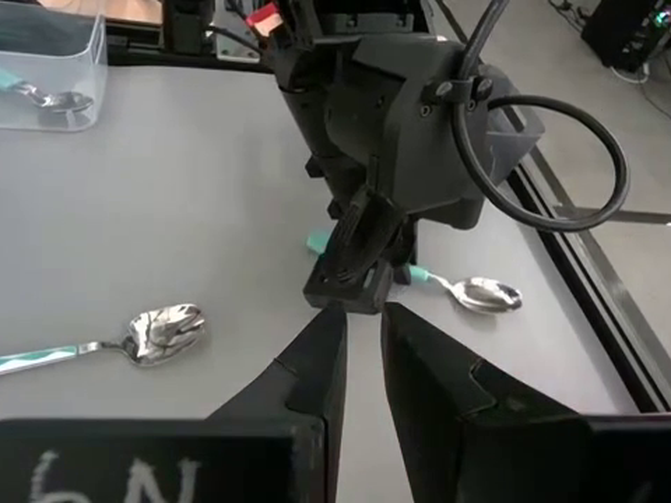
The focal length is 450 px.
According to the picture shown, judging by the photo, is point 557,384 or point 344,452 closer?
point 344,452

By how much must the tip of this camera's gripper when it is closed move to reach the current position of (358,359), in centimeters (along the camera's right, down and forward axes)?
(0.8, 6.5, 23.5)

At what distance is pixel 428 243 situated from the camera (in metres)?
0.44

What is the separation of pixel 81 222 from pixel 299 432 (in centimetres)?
39.3

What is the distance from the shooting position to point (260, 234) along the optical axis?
0.40m

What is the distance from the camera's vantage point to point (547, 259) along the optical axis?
0.46 metres

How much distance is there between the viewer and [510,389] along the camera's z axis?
2.64 inches

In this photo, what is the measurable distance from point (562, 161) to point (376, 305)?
2198 millimetres

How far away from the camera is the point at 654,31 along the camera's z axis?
2781mm

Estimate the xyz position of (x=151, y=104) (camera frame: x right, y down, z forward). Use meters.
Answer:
(-0.199, -0.160, 0.483)

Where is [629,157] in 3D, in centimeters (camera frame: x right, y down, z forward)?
(150.9, -48.5, 231.4)

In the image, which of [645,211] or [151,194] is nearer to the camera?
[151,194]

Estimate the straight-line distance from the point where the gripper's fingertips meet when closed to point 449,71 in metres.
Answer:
0.14

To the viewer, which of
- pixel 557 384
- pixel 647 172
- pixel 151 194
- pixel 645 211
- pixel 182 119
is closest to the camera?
pixel 557 384

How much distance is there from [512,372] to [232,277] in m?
0.24

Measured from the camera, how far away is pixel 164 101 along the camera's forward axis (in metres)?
0.49

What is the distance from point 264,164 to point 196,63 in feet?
0.60

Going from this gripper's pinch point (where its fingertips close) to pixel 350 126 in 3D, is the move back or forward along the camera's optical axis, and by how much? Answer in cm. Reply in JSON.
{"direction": "forward", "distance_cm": 11.4}

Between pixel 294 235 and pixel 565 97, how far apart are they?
2.69 metres

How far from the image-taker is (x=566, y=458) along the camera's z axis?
0.137 ft

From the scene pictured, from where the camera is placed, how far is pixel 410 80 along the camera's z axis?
19.7 centimetres

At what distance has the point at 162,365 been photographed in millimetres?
309

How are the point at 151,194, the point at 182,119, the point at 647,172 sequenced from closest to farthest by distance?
the point at 151,194
the point at 182,119
the point at 647,172

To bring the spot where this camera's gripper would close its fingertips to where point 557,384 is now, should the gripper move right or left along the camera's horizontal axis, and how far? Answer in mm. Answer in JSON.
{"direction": "right", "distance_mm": 171}

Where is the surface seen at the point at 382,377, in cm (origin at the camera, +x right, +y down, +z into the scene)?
(3.5, 9.5, 34.0)

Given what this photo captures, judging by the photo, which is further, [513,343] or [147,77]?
[147,77]

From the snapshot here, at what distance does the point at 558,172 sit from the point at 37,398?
2227 mm
